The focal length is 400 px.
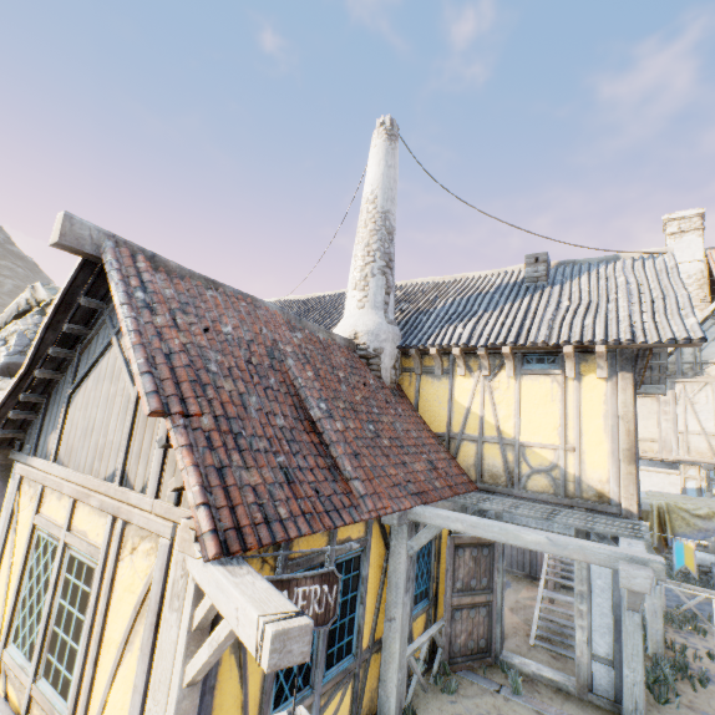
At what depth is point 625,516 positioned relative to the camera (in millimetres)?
7018

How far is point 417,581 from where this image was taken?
270 inches

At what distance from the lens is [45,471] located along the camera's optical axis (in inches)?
191

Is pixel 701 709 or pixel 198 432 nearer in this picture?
pixel 198 432

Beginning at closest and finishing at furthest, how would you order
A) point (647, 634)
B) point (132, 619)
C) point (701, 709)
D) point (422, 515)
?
point (132, 619) → point (422, 515) → point (701, 709) → point (647, 634)

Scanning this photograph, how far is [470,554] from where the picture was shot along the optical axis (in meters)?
7.58

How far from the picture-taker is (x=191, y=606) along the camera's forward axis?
121 inches

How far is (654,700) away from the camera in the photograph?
7070 millimetres

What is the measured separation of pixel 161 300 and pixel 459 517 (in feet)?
15.3

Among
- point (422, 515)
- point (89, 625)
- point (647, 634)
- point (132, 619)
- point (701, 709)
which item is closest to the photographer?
point (132, 619)

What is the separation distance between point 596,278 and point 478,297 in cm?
265

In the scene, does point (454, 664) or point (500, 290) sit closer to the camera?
point (454, 664)

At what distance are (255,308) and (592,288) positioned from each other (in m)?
7.57

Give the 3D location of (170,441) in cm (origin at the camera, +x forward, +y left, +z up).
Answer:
(372, 177, -79)

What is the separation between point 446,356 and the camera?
30.2 ft

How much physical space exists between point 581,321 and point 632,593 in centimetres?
471

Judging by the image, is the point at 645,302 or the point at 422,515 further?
the point at 645,302

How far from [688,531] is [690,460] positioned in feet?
26.8

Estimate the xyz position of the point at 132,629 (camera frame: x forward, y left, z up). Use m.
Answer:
(3.43, 1.93, -2.33)

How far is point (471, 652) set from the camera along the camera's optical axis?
7.37 metres

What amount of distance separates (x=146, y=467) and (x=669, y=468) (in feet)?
64.3

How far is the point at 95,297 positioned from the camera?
4834 millimetres

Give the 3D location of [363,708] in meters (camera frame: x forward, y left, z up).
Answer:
(5.38, -0.07, -4.58)
